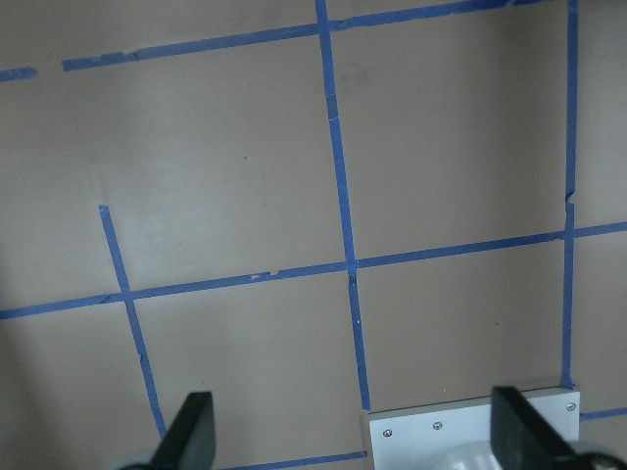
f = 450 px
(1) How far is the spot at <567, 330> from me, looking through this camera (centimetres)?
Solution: It's roughly 51.9 centimetres from the lens.
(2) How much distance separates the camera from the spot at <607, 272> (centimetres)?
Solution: Around 50.0 centimetres.
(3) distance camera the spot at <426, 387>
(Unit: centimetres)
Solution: It's roughly 53.4 centimetres from the lens.
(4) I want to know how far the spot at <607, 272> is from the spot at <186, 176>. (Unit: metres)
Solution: Around 0.467 metres.
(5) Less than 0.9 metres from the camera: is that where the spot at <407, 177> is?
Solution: yep
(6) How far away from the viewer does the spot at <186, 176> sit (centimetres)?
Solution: It's about 45.7 centimetres away.
